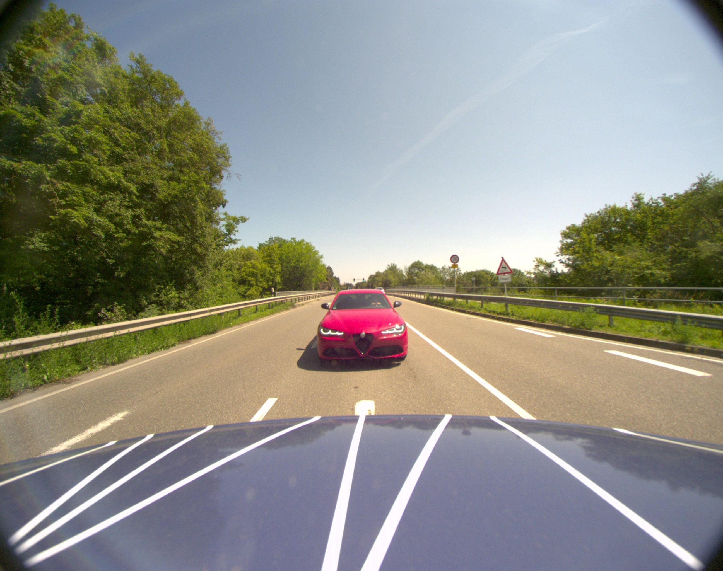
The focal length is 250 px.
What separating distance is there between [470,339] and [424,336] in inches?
52.2

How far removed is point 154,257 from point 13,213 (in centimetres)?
414

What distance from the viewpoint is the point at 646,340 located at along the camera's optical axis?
237 inches

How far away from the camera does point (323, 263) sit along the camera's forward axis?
72066mm

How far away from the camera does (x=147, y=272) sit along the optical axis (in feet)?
34.3

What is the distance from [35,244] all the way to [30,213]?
219 cm

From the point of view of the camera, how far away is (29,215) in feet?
23.2

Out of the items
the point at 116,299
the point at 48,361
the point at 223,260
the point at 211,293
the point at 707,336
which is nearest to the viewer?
the point at 48,361

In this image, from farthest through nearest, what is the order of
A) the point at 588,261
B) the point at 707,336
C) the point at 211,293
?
the point at 588,261 > the point at 211,293 > the point at 707,336

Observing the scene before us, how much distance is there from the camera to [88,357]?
5029 millimetres

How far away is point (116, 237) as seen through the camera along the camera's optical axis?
8874mm

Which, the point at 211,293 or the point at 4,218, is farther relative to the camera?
the point at 211,293

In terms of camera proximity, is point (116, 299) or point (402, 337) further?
point (116, 299)

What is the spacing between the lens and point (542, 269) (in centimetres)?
2825

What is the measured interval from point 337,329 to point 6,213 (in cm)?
1053

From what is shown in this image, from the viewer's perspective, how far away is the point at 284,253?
59.4 m

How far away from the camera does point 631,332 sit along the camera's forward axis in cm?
684

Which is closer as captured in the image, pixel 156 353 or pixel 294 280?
pixel 156 353

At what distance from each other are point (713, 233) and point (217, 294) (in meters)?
29.9

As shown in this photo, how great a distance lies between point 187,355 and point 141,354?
914 millimetres

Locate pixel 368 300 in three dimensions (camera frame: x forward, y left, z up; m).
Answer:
(6.65, -0.14, -0.31)

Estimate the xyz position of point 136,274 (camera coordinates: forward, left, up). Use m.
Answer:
(10.38, 9.26, 0.58)

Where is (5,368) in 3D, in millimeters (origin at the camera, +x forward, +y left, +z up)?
(3859, 5439, -1221)
